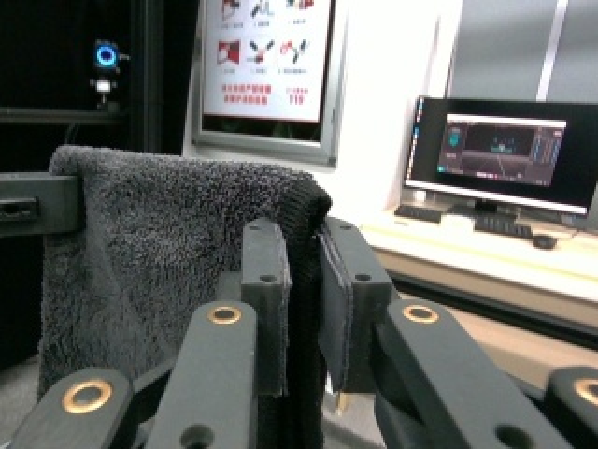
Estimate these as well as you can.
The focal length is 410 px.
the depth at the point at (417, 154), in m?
I'd estimate 1.64 m.
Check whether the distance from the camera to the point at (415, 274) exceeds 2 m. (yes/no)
no
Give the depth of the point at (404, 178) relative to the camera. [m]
Depth: 1.69 m.
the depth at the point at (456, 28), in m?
Maybe 1.71 m.
